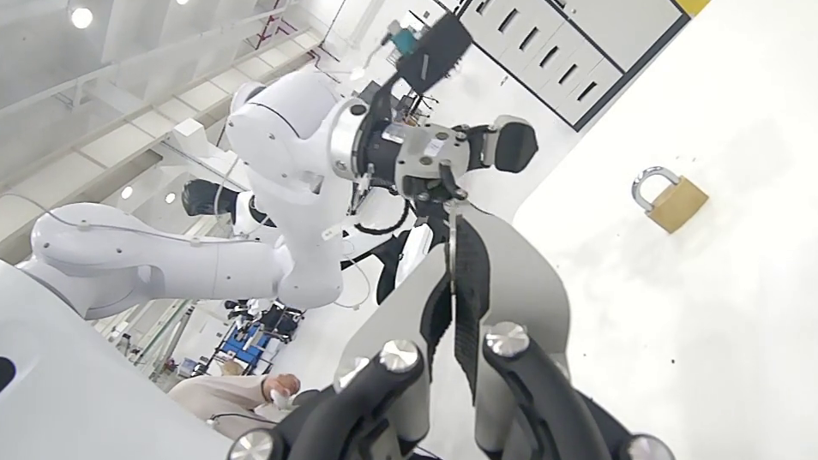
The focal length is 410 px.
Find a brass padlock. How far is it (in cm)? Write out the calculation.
Pixel: (679, 199)
Edges: (647, 216), (682, 176)
Apparent span = sqrt((682 - 647)**2 + (216 - 176)**2) = 53 px
True span ~ 4.2 cm
Depth = focal length * true span / apparent span = 410 * 4.2 / 53 = 32.5 cm
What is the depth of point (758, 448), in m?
0.217
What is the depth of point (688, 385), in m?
0.273
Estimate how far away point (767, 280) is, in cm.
26.2
